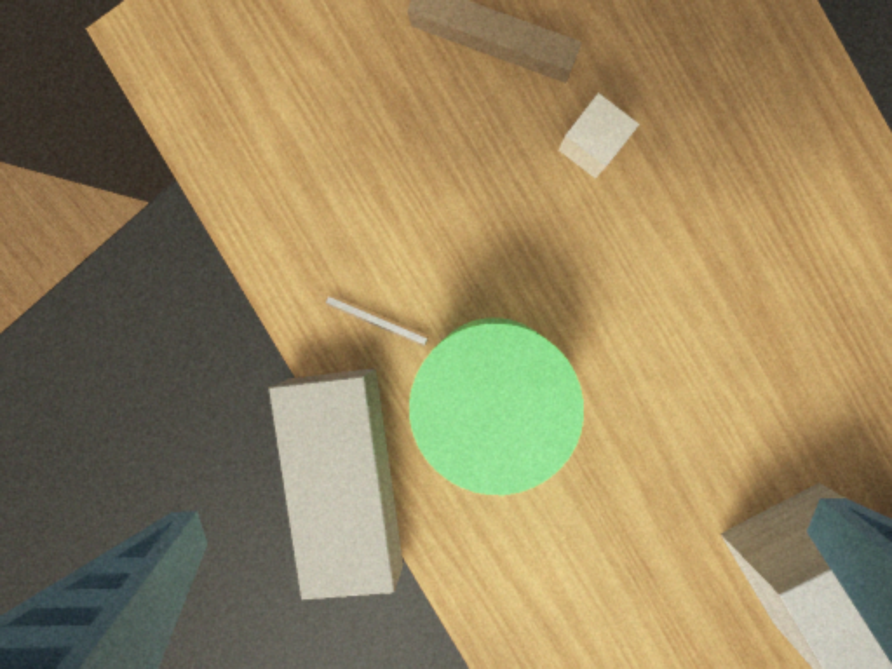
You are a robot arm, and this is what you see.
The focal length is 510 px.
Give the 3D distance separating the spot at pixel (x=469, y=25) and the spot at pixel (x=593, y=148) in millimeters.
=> 66 mm
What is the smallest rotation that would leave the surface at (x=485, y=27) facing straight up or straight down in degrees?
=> 1°
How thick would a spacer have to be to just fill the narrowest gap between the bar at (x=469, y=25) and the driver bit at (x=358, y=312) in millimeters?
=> 110 mm
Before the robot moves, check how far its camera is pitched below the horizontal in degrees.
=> 84°
